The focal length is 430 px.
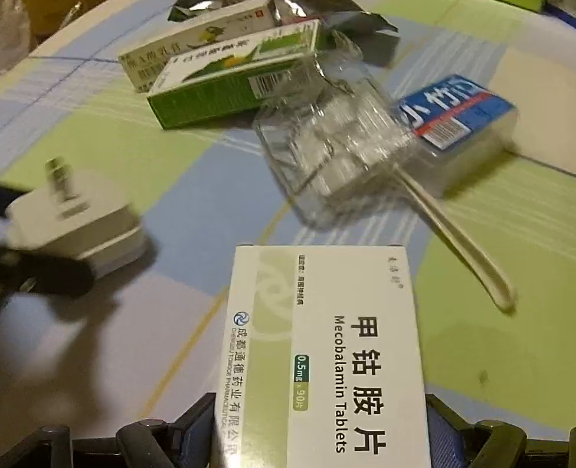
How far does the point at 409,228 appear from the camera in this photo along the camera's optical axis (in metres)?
0.220

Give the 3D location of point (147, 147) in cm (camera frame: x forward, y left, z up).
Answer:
(28.3, 9.4, 5.9)

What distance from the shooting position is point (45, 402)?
171 mm

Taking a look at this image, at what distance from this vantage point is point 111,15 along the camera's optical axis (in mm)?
477

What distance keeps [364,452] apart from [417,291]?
99mm

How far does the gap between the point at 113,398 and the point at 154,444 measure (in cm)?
10.7

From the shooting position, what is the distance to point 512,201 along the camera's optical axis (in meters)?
0.230

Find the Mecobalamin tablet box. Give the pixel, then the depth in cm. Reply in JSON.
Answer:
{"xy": [327, 379], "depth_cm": 12.6}

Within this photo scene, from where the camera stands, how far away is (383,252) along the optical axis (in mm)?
158

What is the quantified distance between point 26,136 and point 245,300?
28.8cm

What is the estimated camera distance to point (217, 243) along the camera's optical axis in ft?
0.729

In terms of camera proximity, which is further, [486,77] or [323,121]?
[486,77]

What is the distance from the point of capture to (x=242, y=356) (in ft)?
0.438

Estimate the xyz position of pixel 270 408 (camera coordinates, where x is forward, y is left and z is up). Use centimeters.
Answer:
(12.1, 0.5, -5.0)

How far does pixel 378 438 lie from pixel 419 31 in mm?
379

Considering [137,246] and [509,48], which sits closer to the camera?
[137,246]

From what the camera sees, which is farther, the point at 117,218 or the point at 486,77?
the point at 486,77

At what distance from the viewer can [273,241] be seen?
22.1 cm
